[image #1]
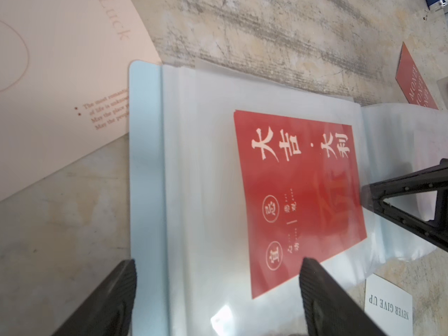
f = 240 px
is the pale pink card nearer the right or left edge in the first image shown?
left
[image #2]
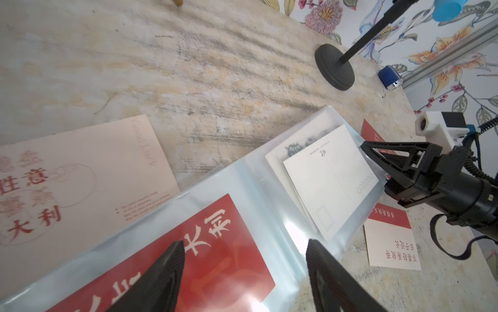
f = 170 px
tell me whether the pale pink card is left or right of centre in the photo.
left
